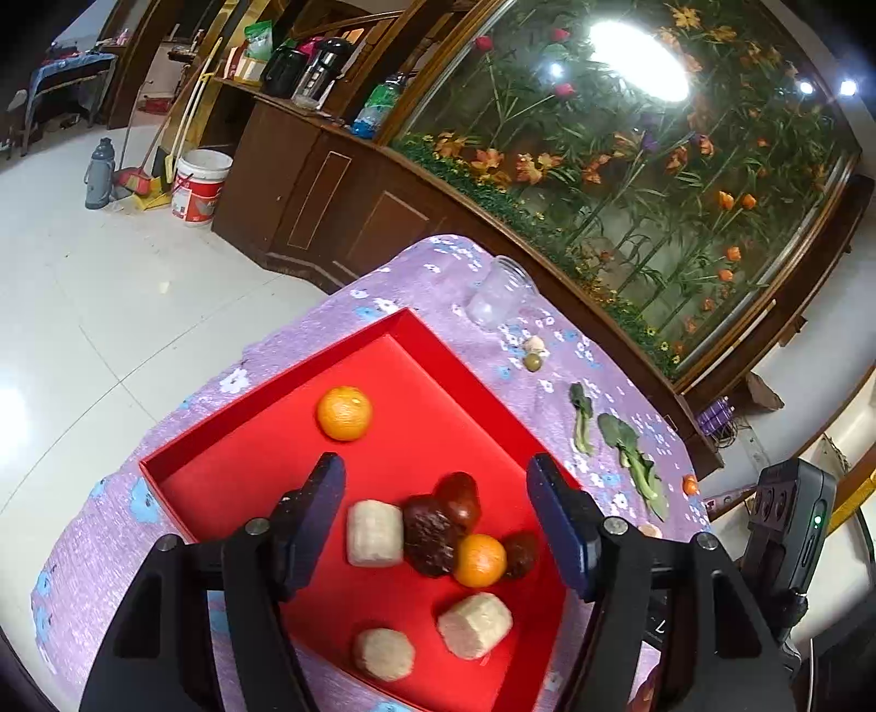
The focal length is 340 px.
The orange at (345, 409) — how wide is it in reality? approx. 0.033 m
Is the red tray at (436, 424) nearer the camera than the orange at (345, 409), or is it the reverse? the orange
Not the pixel distance, the real one: how far is the red tray at (436, 424) from the orange at (345, 409)? approx. 0.097 m
